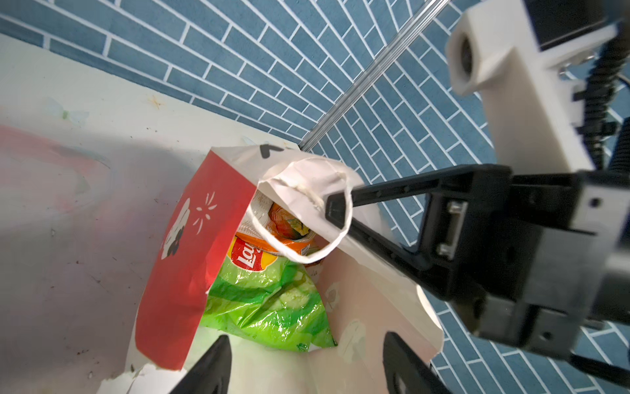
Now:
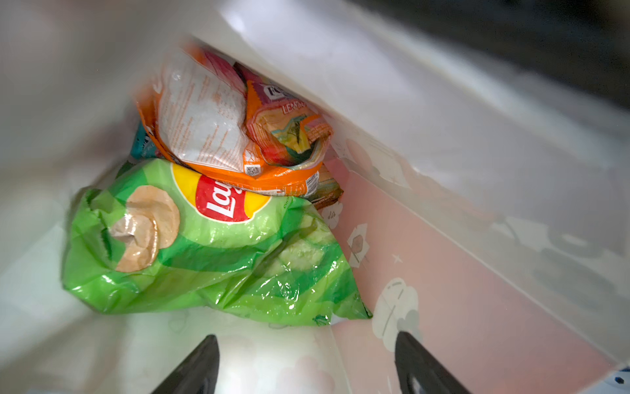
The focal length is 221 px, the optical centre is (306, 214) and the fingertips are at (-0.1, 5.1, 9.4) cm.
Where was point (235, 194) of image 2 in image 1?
[256, 253]
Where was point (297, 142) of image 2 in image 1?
[301, 228]
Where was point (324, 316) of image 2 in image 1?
[304, 345]
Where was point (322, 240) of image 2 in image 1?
[308, 289]
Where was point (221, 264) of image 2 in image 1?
[244, 298]
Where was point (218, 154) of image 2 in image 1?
[251, 227]
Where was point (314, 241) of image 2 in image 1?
[303, 289]
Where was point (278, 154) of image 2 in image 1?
[286, 230]
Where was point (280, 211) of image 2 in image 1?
[282, 266]
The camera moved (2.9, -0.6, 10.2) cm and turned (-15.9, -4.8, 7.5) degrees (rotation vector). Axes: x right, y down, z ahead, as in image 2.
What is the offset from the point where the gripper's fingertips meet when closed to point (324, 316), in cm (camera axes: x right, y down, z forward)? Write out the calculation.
Same point in image 1: (304, 345)
Lens distortion: small, but non-square pixels can throw off triangulation
Depth: about 19.7 cm
Right of the camera: about 1.6 cm
Down from the camera: about 8.4 cm
From the fingertips = (right, down, depth) - fingertips = (1.6, 8.4, 19.7) - (-0.1, 5.1, 9.4) = (1.7, 3.3, 10.3) cm
Between the fingers? no
